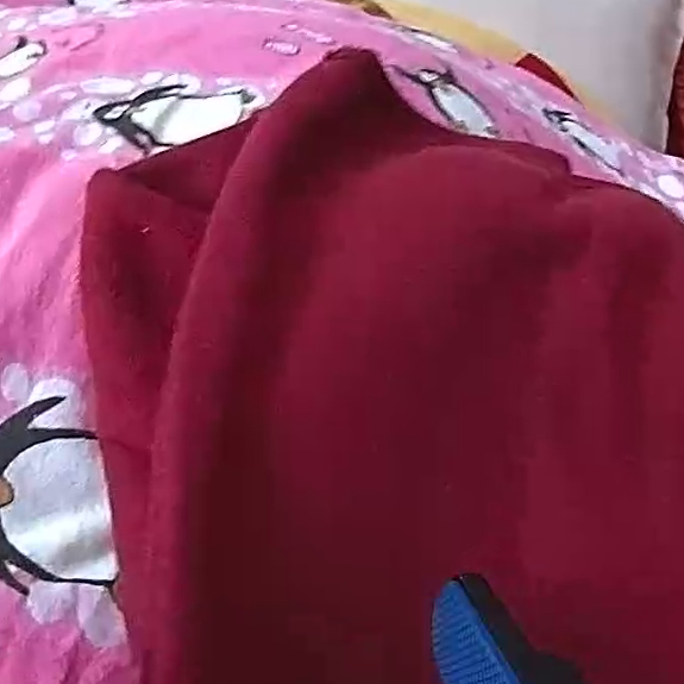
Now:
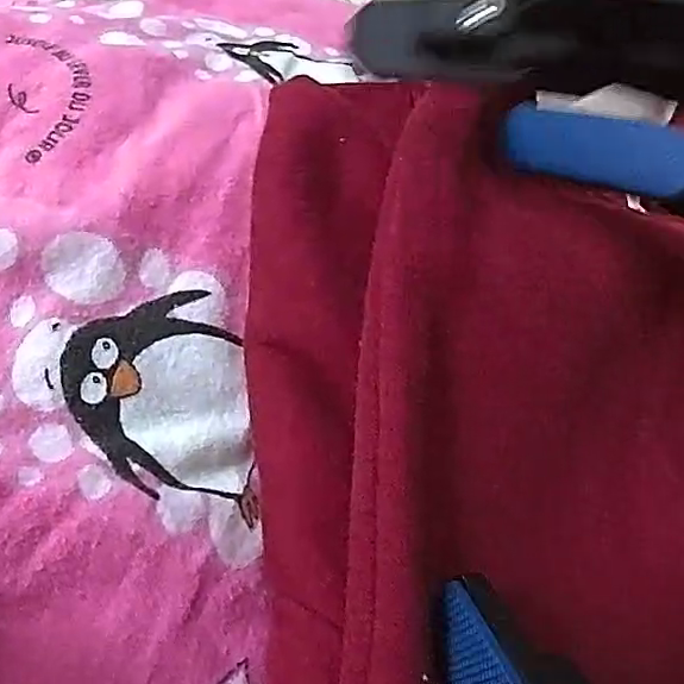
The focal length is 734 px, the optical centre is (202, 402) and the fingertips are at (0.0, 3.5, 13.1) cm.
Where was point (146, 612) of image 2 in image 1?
out of view
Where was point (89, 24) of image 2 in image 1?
out of view
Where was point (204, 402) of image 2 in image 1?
[73, 499]
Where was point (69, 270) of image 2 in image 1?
out of view
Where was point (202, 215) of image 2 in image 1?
[53, 318]
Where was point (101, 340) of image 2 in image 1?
out of view
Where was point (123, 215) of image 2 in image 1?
out of view
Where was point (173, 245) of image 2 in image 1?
[28, 355]
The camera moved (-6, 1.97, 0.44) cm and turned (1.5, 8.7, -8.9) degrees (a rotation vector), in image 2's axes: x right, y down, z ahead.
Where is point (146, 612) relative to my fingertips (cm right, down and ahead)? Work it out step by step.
In image 1: out of view, so can't triangulate
Depth by eye ≈ 13.0 cm
Right of the camera = (x − centre x) × depth / focal length = (146 − 202) × 13.0 / 734 = -1.0 cm
Down from the camera = (y − centre y) × depth / focal length = (612 − 402) × 13.0 / 734 = 3.7 cm
From the fingertips = (right, down, depth) − fingertips = (-1.0, 3.7, 13.0) − (0.0, 3.5, 13.1) = (-1.0, 0.2, -0.1) cm
Would closing now pinch that exact spot? yes
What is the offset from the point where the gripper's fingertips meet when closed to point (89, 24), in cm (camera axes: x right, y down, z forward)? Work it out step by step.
In image 1: out of view, so can't triangulate
Depth by eye ≈ 19.7 cm
Right of the camera ≈ -3.4 cm
Down from the camera ≈ -11.3 cm
From the fingertips = (right, down, depth) − fingertips = (-3.4, -11.3, 19.7) − (0.0, 3.5, 13.1) = (-3.4, -14.8, 6.6) cm
Would closing now pinch that exact spot? no
